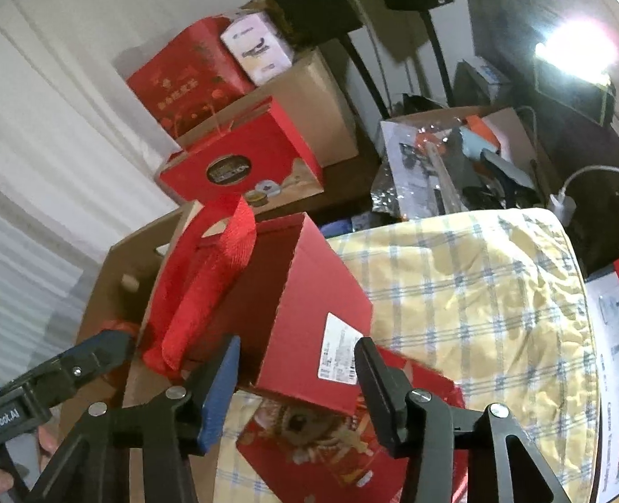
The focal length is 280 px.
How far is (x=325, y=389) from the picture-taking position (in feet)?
0.47

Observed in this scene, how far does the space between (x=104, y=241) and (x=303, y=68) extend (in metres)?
0.50

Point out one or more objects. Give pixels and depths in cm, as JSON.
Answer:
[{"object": "gift box", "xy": [305, 330], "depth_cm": 13.5}, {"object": "carton", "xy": [125, 262], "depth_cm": 38.8}]

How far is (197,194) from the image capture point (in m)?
0.64

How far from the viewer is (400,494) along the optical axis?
118 mm

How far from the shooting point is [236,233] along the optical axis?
0.15 meters

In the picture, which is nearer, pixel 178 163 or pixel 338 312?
pixel 338 312

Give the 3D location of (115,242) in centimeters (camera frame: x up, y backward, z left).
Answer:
(2.1, -39.9, 33.8)

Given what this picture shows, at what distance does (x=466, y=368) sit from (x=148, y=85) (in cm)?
72.7

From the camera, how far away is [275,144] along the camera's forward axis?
1.731 feet

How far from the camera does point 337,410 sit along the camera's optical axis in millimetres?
154

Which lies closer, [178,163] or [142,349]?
[142,349]

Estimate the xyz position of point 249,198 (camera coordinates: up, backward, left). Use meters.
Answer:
(0.130, -0.656, 0.145)

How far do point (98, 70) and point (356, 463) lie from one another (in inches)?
31.21

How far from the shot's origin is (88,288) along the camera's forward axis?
0.40 m

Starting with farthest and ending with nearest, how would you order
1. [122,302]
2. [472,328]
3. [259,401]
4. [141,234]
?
[122,302]
[141,234]
[259,401]
[472,328]

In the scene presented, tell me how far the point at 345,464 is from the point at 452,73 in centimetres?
105.4

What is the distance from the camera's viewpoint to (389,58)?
0.72 m
